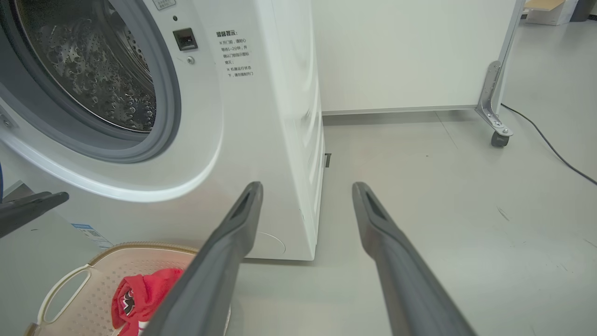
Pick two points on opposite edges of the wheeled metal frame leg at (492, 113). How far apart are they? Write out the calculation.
Real span ≈ 25.1 cm
Edge pixels: (486, 73), (498, 146)
Span in the image = sqrt((498 - 486)^2 + (146 - 73)^2) = 74 px
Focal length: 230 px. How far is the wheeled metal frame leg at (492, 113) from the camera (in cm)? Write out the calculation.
Depth = focal length * real span / span in the image = 230 * 25.1 / 74 = 78.0 cm
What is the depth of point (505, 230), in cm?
52.6
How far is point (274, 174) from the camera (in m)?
0.350
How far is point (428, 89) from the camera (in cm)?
82.0
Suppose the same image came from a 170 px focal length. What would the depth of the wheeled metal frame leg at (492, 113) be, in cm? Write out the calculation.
Depth = focal length * real span / span in the image = 170 * 25.1 / 74 = 57.7 cm
